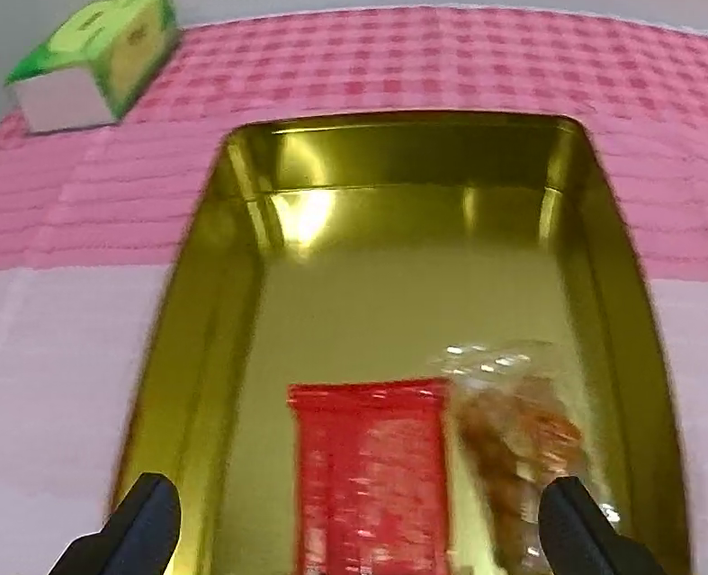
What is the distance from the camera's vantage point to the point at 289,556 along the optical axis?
17.9 cm

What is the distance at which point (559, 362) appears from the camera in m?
0.215

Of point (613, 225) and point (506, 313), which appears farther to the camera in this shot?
point (506, 313)

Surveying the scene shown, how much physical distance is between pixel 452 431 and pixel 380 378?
0.120 ft

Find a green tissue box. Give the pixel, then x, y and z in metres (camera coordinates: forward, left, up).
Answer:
[98,56], at (0.336, 0.178, 0.165)

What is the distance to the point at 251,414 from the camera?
0.706 feet

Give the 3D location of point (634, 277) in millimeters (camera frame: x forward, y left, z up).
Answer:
(181, -101, 5)

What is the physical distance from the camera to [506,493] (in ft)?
0.545

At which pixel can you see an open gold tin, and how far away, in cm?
(192, 297), 21.6 cm

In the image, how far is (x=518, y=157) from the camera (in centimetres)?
26.0

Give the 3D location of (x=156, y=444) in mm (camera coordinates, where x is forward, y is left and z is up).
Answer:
(180, 69, -54)

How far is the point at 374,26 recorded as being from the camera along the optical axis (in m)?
0.416

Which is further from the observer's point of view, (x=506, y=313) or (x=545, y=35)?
(x=545, y=35)

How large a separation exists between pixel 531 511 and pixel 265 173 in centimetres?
20.3

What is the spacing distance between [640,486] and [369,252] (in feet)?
0.517

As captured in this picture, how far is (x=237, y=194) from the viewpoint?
264 millimetres

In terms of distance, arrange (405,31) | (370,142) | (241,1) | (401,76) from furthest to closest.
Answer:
(241,1) → (405,31) → (401,76) → (370,142)

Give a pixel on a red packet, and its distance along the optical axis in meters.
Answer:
(372, 514), 0.174 meters

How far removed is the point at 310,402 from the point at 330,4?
37.9cm

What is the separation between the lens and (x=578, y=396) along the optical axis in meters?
0.204
